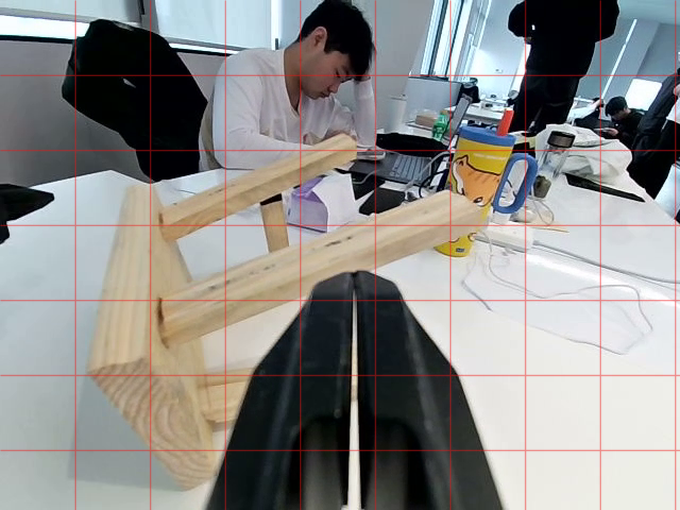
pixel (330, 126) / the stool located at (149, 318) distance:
1167 millimeters
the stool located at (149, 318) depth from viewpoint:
152 millimeters
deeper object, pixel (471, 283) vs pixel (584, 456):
Pixel (471, 283)
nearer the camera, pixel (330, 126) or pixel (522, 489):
Pixel (522, 489)
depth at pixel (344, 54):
941 millimeters
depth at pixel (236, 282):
173 millimeters
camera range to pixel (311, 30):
936 millimeters
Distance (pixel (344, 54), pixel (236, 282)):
996 millimeters
